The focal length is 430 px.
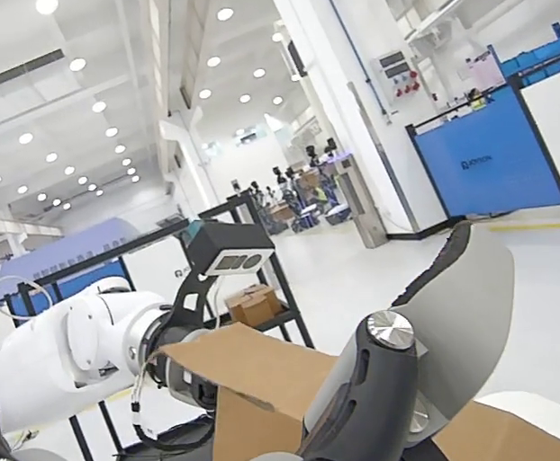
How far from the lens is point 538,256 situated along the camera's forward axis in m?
3.185

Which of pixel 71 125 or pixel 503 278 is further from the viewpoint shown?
pixel 71 125

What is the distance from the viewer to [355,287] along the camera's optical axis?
3.632 metres

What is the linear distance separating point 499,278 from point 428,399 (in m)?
0.028

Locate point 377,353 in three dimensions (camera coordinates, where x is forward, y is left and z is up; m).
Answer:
(0.082, -0.016, -0.022)

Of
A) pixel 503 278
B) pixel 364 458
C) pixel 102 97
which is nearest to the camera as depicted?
pixel 364 458

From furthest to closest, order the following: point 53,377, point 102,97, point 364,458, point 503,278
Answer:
point 102,97
point 53,377
point 503,278
point 364,458

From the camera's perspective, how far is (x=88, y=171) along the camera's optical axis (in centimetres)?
578.5

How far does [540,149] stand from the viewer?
3527mm

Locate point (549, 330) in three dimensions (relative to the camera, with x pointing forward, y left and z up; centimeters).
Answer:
(227.4, -120.6, -46.0)

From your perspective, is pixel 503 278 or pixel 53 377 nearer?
pixel 503 278

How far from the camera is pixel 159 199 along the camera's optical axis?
18.651 feet

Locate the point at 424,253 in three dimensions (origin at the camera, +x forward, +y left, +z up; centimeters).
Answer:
(391.1, -112.8, -20.4)

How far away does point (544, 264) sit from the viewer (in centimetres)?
301.2

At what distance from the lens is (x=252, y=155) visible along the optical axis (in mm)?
5543

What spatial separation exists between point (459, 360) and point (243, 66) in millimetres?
6114

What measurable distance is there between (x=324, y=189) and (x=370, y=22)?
2.284m

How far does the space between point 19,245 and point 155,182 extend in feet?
6.442

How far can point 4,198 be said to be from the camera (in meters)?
5.428

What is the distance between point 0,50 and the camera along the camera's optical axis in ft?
12.381

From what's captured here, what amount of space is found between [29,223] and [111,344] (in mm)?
5979

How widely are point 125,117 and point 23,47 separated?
6.620 feet

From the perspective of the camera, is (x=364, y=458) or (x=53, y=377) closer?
(x=364, y=458)
